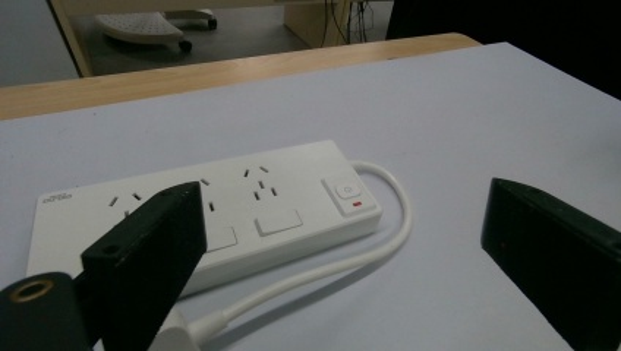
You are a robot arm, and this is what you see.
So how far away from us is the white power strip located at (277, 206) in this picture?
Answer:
Roughly 218 millimetres.
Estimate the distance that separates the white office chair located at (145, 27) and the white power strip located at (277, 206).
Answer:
Roughly 1700 millimetres.
